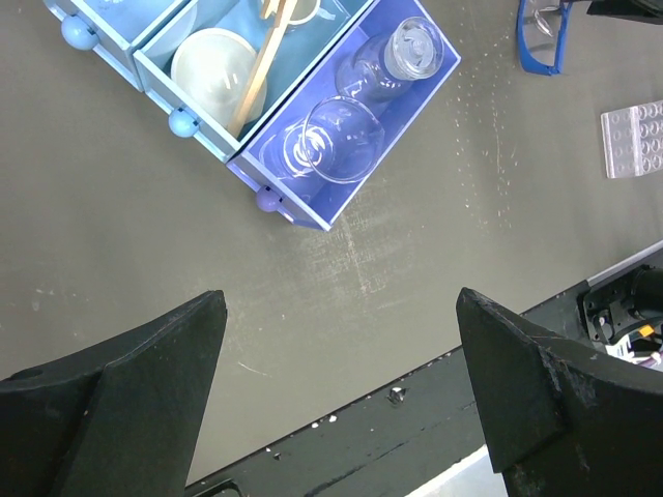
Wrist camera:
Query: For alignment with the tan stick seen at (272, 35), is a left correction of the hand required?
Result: yes
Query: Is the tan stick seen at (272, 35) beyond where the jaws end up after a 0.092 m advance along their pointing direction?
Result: yes
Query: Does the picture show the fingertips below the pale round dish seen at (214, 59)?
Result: yes
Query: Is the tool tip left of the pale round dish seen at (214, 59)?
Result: no
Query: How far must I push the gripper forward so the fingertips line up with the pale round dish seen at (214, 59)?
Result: roughly 19.4 cm
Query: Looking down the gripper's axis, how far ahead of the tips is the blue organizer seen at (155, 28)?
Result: roughly 15.7 cm
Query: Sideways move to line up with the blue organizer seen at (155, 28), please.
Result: 10.4 cm to the left
